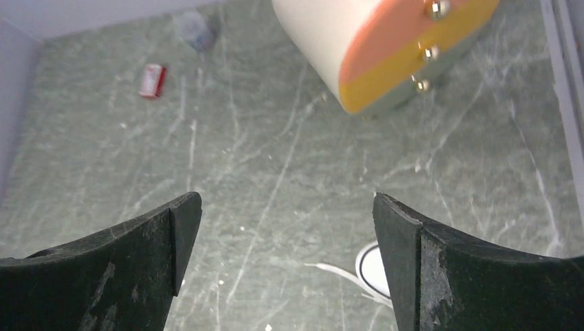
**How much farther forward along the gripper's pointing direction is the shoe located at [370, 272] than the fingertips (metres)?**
0.079 m

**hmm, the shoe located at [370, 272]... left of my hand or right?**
right

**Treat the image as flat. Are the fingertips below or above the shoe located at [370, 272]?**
above

